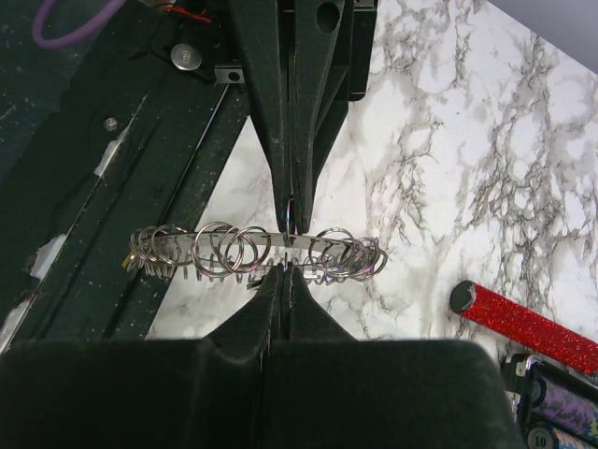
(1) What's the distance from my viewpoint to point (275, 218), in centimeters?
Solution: About 36.6 cm.
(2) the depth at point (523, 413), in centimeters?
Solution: 36.4 cm from the camera.
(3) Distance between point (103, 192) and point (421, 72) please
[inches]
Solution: Approximately 15.8 in.
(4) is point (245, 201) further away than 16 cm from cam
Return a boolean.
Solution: true
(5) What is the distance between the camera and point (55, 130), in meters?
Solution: 0.317 m or so.
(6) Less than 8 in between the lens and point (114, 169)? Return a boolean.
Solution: false
